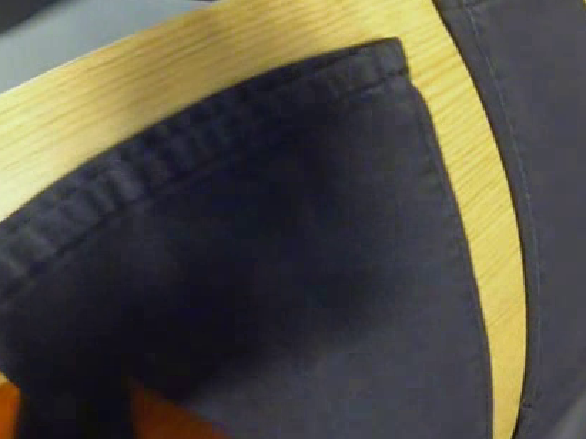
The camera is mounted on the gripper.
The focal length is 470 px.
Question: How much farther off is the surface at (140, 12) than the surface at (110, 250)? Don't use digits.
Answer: Seventy-one centimetres.

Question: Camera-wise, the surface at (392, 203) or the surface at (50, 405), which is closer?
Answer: The surface at (50, 405).

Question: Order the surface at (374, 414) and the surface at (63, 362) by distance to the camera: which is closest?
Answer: The surface at (63, 362).

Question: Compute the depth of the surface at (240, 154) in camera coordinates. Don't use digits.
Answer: Fourteen centimetres.

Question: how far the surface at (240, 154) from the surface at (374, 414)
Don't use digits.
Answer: Fourteen centimetres.

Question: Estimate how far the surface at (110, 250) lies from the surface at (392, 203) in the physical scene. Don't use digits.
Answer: Eleven centimetres.

